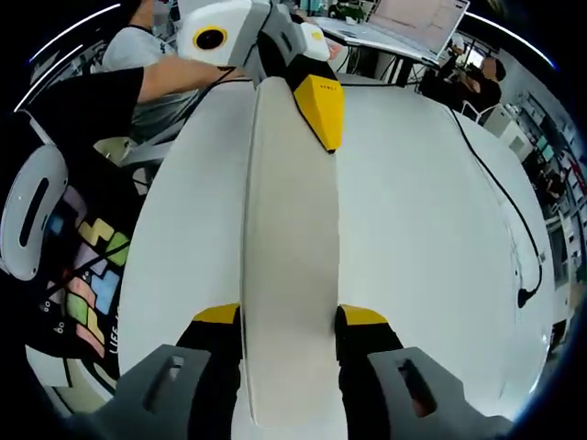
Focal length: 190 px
| point (257, 83) / the plain white table seen at (431, 238) distance (centimeters) | 24 |
| shallower of the plain white table seen at (431, 238) and point (134, 298) | point (134, 298) |
| point (257, 83) range from camera (centimeters) | 14 |
| point (215, 256) depth (from camera) (centimeters) | 16 |
